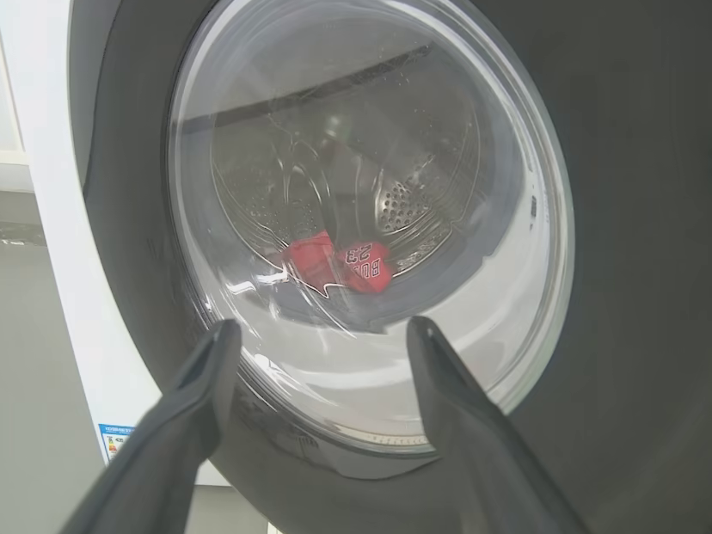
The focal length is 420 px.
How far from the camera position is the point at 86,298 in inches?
17.12

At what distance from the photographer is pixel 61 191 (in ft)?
1.222

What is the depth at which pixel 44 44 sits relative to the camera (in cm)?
32.4

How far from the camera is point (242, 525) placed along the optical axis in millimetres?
544

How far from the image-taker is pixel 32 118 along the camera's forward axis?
13.39 inches

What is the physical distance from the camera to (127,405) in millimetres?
510

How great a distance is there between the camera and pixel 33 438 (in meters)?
0.616
